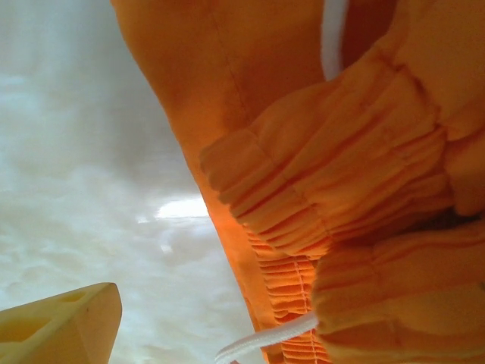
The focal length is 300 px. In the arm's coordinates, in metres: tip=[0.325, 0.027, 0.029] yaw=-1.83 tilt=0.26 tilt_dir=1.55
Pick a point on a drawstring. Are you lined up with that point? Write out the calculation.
Drawstring: at (265, 339)
Spot straight below the gripper: (254, 266)
Offset right in the image ≈ 0.007 m
Offset up in the image ≈ -0.018 m
Image right, in the arm's axes = (cos(yaw), sin(yaw)) = (cos(-1.83), sin(-1.83)) = (-0.256, -0.967)
Image up, in the arm's axes = (-sin(yaw), cos(yaw)) = (0.967, -0.256)
Move = offset right * image right + offset up * image up = 0.007 * (-0.256, -0.967) + (-0.018) * (0.967, -0.256) = (-0.019, -0.002) m
Goal = tip + move = (0.325, 0.027) + (-0.019, -0.002) = (0.306, 0.025) m
Distance to move = sqrt((-0.019)^2 + (-0.002)^2) = 0.019 m
Lined up (within 0.02 m)? 0.019 < 0.02, so yes
